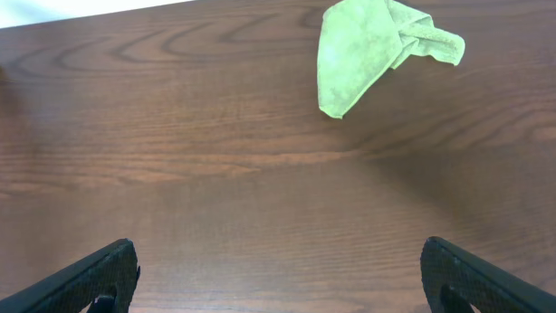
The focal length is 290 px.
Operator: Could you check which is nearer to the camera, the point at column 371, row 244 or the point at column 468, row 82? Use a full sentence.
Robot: In this photo, of the point at column 371, row 244 and the point at column 468, row 82, the one closer to the camera is the point at column 371, row 244.
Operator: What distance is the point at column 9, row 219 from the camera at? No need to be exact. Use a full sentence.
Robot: The point at column 9, row 219 has a depth from the camera of 0.41 metres.
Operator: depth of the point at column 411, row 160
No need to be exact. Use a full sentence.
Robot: The camera sees the point at column 411, row 160 at a depth of 0.39 metres.
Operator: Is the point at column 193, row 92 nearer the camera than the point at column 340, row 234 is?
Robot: No
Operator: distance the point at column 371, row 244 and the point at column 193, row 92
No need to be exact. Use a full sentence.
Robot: Measured point to point, the point at column 371, row 244 and the point at column 193, row 92 are 0.34 metres apart.
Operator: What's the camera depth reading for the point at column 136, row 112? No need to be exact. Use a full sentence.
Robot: Seen from the camera, the point at column 136, row 112 lies at a depth of 0.46 metres.
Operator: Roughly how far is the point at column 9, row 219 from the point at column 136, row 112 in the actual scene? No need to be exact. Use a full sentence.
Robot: Measured point to point, the point at column 9, row 219 and the point at column 136, row 112 are 0.23 metres apart.
